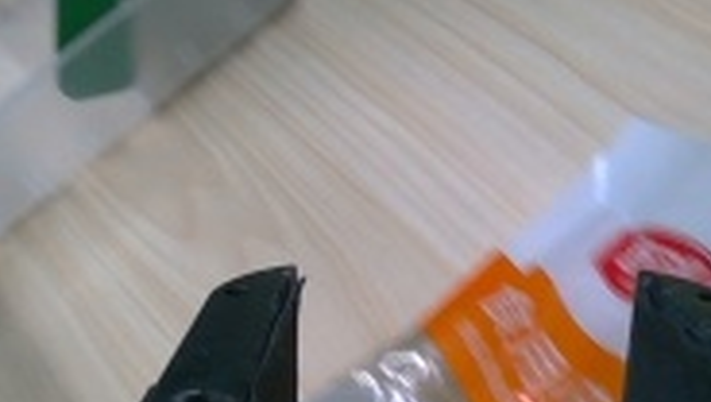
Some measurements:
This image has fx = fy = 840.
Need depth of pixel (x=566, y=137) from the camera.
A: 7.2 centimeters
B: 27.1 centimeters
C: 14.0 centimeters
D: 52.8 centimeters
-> B
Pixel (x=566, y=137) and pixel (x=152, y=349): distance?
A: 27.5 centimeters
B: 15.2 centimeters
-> B
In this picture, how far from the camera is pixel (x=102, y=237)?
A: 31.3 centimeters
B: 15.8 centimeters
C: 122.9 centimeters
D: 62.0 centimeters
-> A
